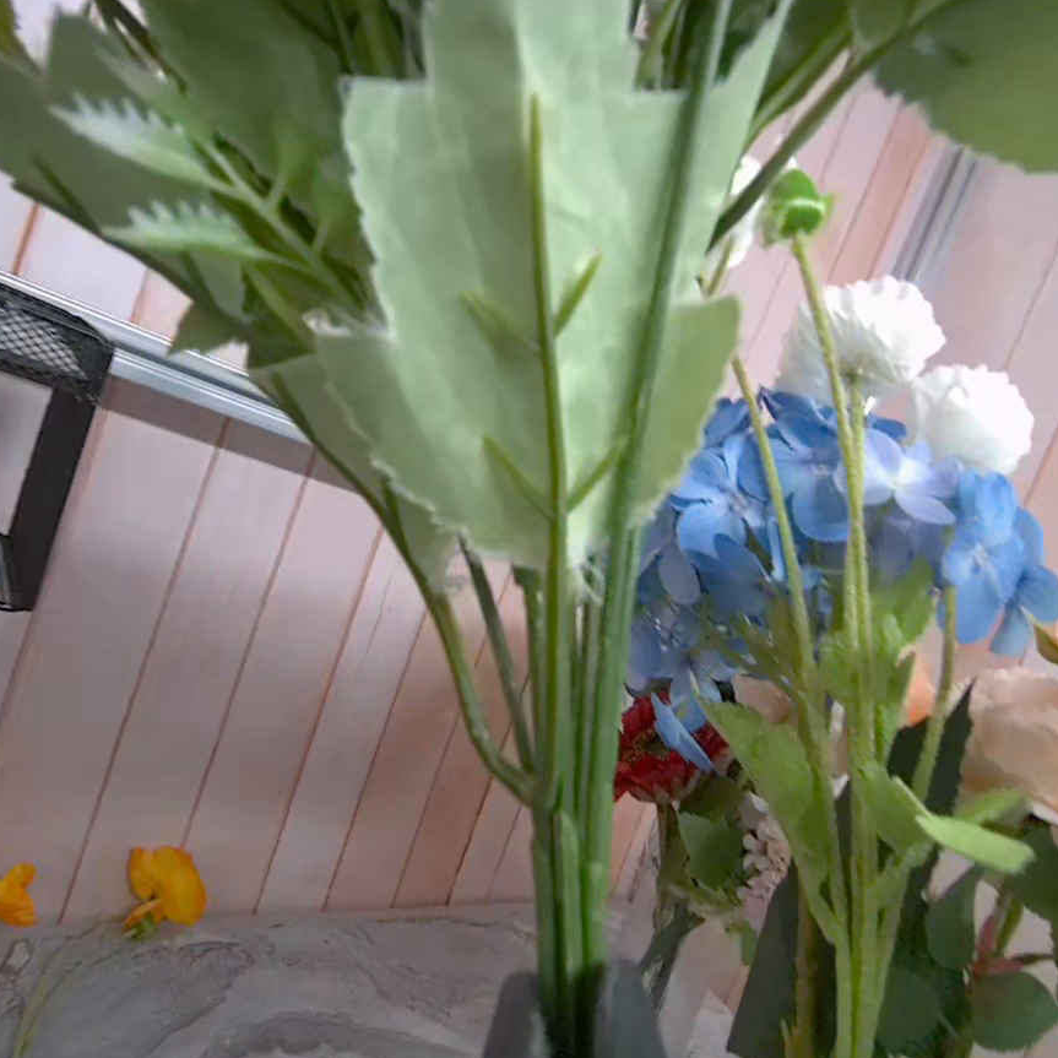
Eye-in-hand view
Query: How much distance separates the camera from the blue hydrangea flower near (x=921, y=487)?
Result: The range from the camera to the blue hydrangea flower near (x=921, y=487) is 26.7 cm.
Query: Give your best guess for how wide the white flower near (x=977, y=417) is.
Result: For the white flower near (x=977, y=417), the width is 3.9 cm.
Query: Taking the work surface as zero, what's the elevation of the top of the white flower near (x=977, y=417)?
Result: Measured up from the work surface, the highest point of the white flower near (x=977, y=417) is at 49.3 cm.
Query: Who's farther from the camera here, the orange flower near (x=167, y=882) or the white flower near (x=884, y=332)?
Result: As for the orange flower near (x=167, y=882) and the white flower near (x=884, y=332), the farther away is the orange flower.
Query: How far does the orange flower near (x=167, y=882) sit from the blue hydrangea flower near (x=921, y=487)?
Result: From the blue hydrangea flower near (x=921, y=487) to the orange flower near (x=167, y=882) it is 59.7 cm.
